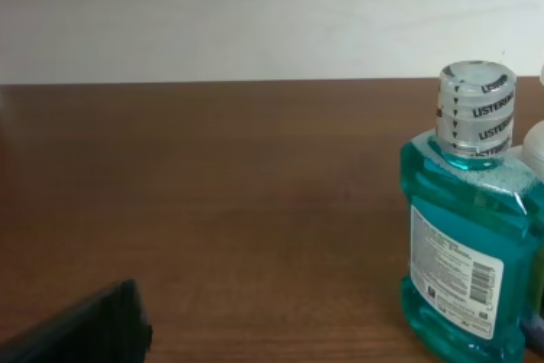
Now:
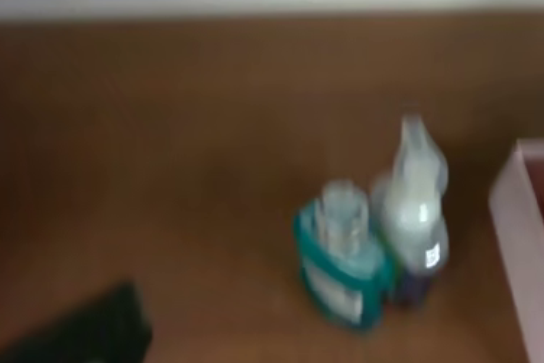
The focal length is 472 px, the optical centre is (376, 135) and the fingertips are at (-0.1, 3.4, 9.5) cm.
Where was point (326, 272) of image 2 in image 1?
[445, 214]
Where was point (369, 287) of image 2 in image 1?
[516, 224]
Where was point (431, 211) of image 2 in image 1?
out of view
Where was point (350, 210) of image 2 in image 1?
[490, 78]
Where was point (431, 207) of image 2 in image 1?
out of view
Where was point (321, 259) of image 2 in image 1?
[441, 186]
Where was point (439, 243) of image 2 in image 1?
out of view
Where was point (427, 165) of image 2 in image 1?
out of view
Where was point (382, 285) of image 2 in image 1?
[534, 234]
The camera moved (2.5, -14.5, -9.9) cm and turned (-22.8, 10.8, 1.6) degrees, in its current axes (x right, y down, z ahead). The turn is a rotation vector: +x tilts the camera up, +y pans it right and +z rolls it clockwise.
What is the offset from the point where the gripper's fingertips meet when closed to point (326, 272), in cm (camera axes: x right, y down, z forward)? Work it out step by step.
Same point in image 1: (445, 214)
Lens distortion: small
With the camera's turn undone = (445, 214) rotated by (22.8, -10.8, -1.6) degrees = (354, 22)
Disparity in y = 22 - 272 = -250 px
Pixels from centre = 22 - 135 = -113 px
Depth = (focal length × move down - pixels from centre × move ahead) / disparity = (472 × (-14.5) - (-113) × (-9.9)) / (-250) = (-6844 - 1118.7) / (-250) = -7962.7 / (-250) = 31.9 cm
Right of the camera = (x - centre x) × depth / focal length = (326 - 376) × 31.9 / 472 = -3.4 cm
Down from the camera = (y - centre y) × depth / focal length = (272 - 135) × 31.9 / 472 = 9.3 cm
Offset = (right, down, depth) - fingertips = (-3.4, 9.3, 31.9) - (-0.1, 3.4, 9.5) = (-3.3, 5.9, 22.4) cm
Between the fingers? no
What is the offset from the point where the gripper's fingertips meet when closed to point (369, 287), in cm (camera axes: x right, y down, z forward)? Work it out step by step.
Same point in image 1: (516, 224)
Lens distortion: small
With the camera's turn undone = (516, 224) rotated by (22.8, -10.8, -1.6) degrees = (423, 31)
Disparity in y = 31 - 287 = -256 px
Pixels from centre = 31 - 135 = -104 px
Depth = (focal length × move down - pixels from centre × move ahead) / disparity = (472 × (-14.5) - (-104) × (-9.9)) / (-256) = (-6844 - 1029.6) / (-256) = -7873.6 / (-256) = 30.8 cm
Right of the camera = (x - centre x) × depth / focal length = (369 - 376) × 30.8 / 472 = -0.5 cm
Down from the camera = (y - centre y) × depth / focal length = (287 - 135) × 30.8 / 472 = 9.9 cm
Offset = (right, down, depth) - fingertips = (-0.5, 9.9, 30.8) - (-0.1, 3.4, 9.5) = (-0.4, 6.5, 21.3) cm
Between the fingers? no
